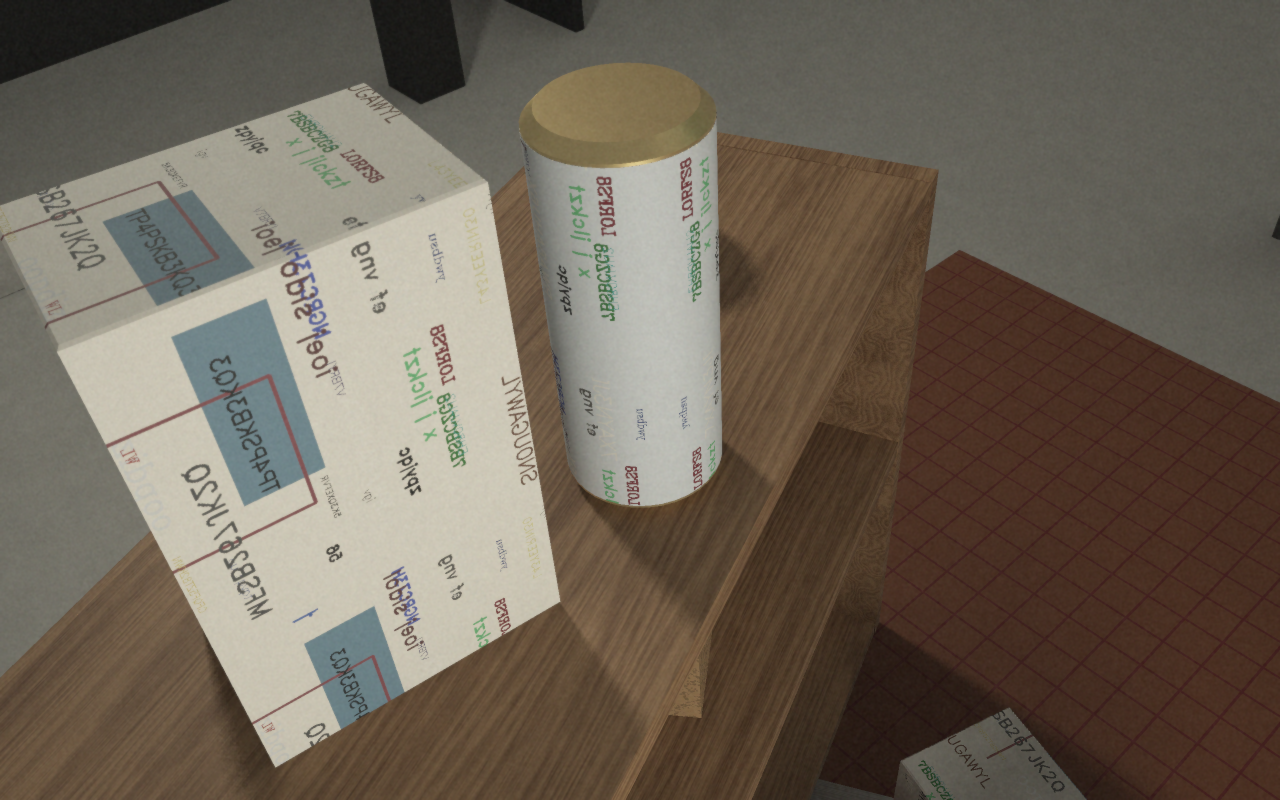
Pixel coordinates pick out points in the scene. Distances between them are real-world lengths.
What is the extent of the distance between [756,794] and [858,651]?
0.392 ft

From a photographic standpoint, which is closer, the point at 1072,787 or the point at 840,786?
the point at 1072,787

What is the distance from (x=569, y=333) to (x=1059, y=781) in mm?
392

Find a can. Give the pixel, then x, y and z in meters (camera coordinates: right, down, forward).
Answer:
[630,275], at (-0.003, -0.034, 0.302)

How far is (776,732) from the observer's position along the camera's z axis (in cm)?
49.2

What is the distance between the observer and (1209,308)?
205.7cm

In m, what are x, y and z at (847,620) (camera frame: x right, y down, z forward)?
(0.135, 0.143, 0.728)

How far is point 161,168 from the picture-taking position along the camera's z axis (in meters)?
0.256

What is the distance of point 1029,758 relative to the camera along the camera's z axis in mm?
572

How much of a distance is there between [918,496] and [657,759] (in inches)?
15.79

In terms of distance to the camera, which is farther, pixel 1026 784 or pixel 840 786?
pixel 840 786

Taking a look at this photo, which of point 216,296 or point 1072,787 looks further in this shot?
point 1072,787

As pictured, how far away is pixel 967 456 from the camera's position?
2.781ft

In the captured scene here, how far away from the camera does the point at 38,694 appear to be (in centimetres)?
32.8

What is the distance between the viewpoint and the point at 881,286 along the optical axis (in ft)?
1.507

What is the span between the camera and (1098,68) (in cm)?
278.6

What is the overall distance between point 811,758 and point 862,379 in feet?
0.752

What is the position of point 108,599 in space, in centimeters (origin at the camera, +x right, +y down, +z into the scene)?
(-16.8, 6.3, 35.4)
